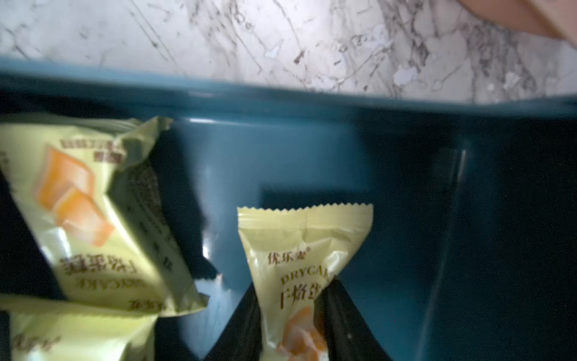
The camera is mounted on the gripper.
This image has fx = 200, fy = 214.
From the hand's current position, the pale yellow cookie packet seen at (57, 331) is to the left.
